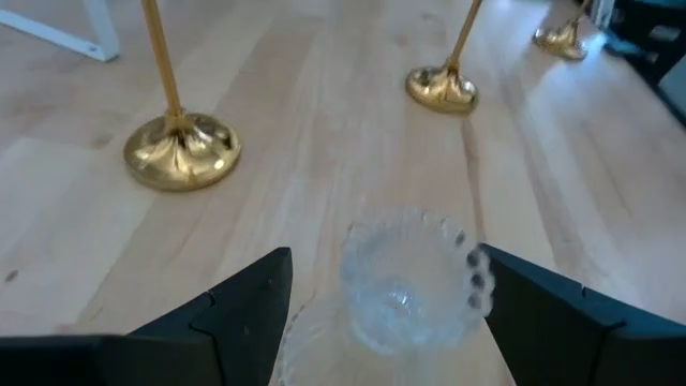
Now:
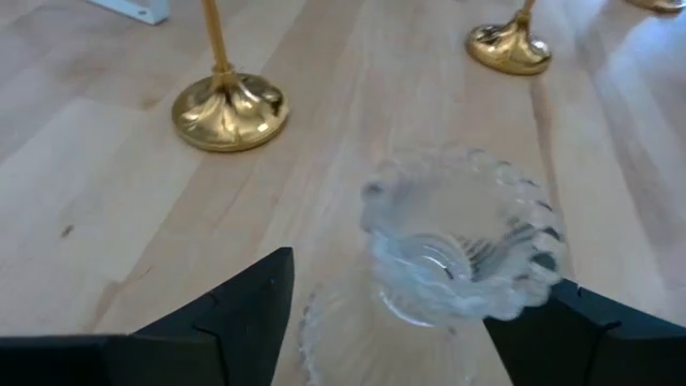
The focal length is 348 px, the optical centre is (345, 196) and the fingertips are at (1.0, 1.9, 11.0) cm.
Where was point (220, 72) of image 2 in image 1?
[173, 116]
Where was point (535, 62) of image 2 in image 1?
[465, 103]
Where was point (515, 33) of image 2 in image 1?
[446, 77]
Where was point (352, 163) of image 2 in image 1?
[301, 198]
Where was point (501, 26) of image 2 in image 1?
[436, 68]
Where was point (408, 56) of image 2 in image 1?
[354, 95]
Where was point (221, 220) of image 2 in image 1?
[175, 257]
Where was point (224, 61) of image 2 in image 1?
[177, 105]
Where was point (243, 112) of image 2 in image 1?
[197, 152]
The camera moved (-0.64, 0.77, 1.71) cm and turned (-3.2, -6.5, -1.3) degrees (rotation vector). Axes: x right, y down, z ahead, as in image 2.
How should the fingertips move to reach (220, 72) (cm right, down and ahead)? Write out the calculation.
Match in image 1: (173, 116)
Lens distortion: small
Without the rotation = (173, 116) rotated by (3.2, 6.5, 1.3) degrees = (220, 96)
Disparity in y = 96 − 72 = 24 px
Pixels from centre = 96 − 196 = -100 px
Depth = (focal length × move down − pixels from centre × move ahead) / disparity = (348 × 0.77 − (-100) × 1.71) / 24 = (267.96 − (-171)) / 24 = 438.96 / 24 = 18.3 cm
Right of the camera = (x − centre x) × depth / focal length = (220 − 345) × 18.3 / 348 = -6.6 cm
Down from the camera = (y − centre y) × depth / focal length = (72 − 196) × 18.3 / 348 = -6.5 cm
From the fingertips = (right, down, depth) − fingertips = (-6.6, -6.5, 18.3) − (1.0, 1.9, 11.0) = (-7.6, -8.4, 7.3) cm
Between the fingers? no
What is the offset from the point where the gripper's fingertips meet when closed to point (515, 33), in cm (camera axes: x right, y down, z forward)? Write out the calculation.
Match in image 1: (446, 77)
Lens distortion: small
Without the rotation = (446, 77) rotated by (3.2, 6.5, 1.3) degrees = (496, 52)
Disparity in x = 496 − 515 = -19 px
Pixels from centre = 496 − 345 = 151 px
Depth = (focal length × move right − pixels from centre × move ahead) / disparity = (348 × (-0.64) − 151 × 1.71) / (-19) = (-222.72 − 258.21) / (-19) = -480.93 / (-19) = 25.3 cm
Right of the camera ≈ 12.4 cm
Down from the camera ≈ -12.0 cm
From the fingertips = (right, down, depth) − fingertips = (12.4, -12.0, 25.3) − (1.0, 1.9, 11.0) = (11.4, -13.9, 14.3) cm
Between the fingers? no
